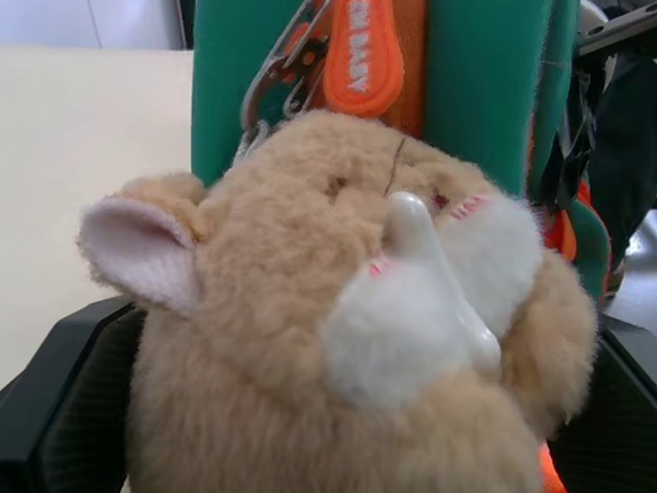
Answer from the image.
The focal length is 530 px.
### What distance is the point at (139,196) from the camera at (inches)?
2.6 in.

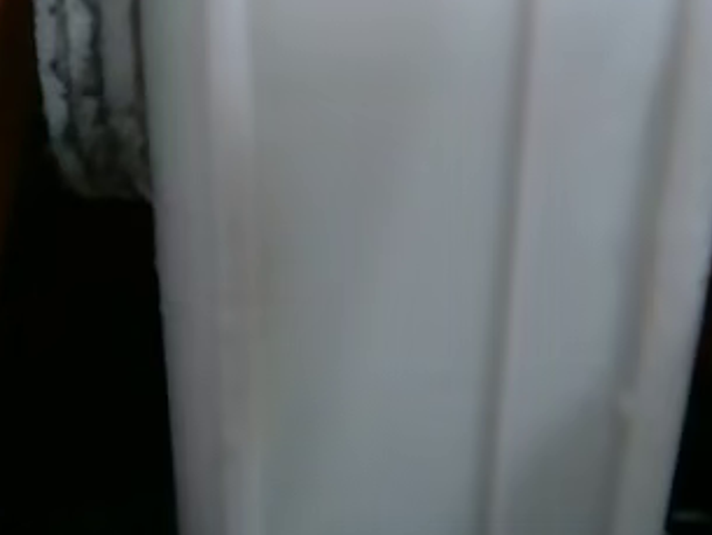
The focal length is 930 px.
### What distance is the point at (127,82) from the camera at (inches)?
2.2 in.

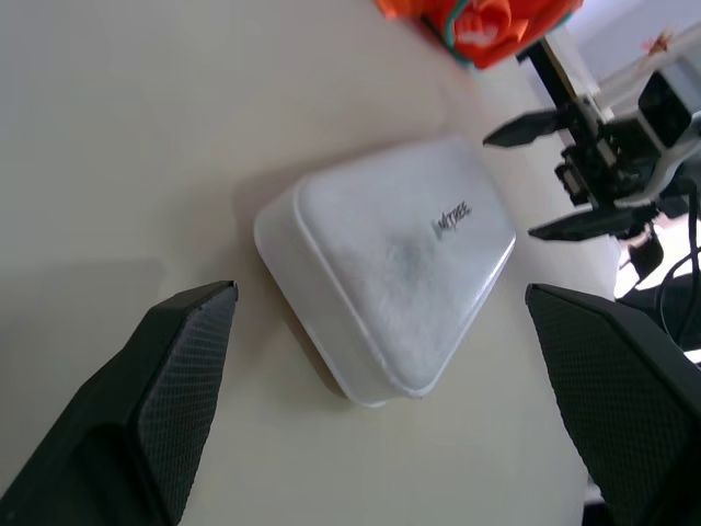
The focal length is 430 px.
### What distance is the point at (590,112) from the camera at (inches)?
11.2 in.

